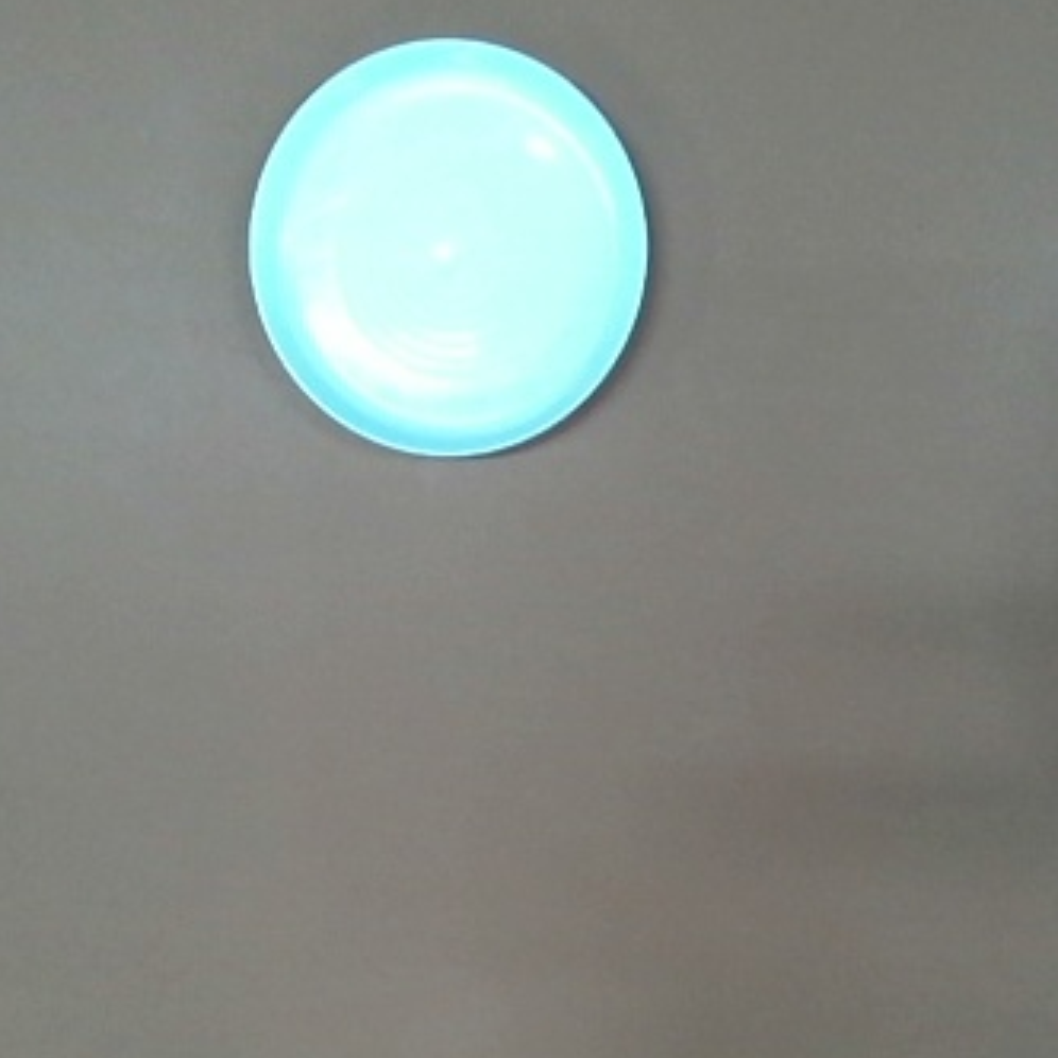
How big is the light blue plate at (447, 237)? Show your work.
True size: about 18.5 cm
Edges: (447, 39), (447, 454)
Apparent size = 454 - 39 = 415 px
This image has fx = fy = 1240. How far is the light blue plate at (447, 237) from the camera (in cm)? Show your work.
Distance from the camera = focal length * true size / apparent size = 1240 * 18.5 / 415 = 55.3 cm
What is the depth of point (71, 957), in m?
0.661
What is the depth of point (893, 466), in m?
0.594
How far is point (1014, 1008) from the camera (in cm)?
64.2
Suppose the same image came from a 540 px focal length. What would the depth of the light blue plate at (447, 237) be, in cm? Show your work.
Distance from the camera = focal length * true size / apparent size = 540 * 18.5 / 415 = 24.1 cm
